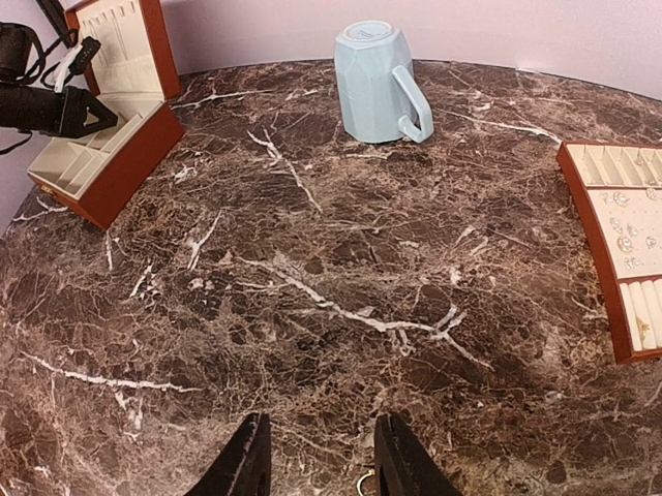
The surface at 454,428 appears at a camera distance of 20.5 centimeters.
The surface at 26,167 appears at a camera distance of 52.9 centimeters.
The surface at 580,456 appears at a camera distance of 16.9 centimeters.
The surface at 522,26 appears at a camera distance of 35.6 centimeters.
